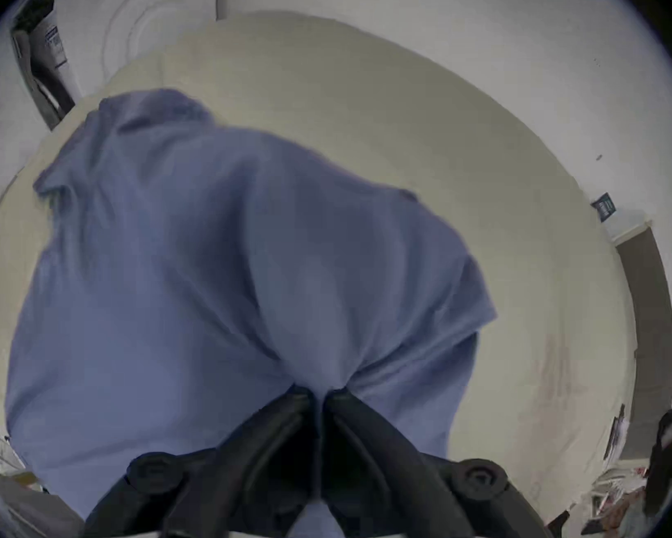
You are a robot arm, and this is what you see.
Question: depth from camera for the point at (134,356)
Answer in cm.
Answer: It's 11.3 cm away.

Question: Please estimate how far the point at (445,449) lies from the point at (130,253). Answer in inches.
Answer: 11.3 in

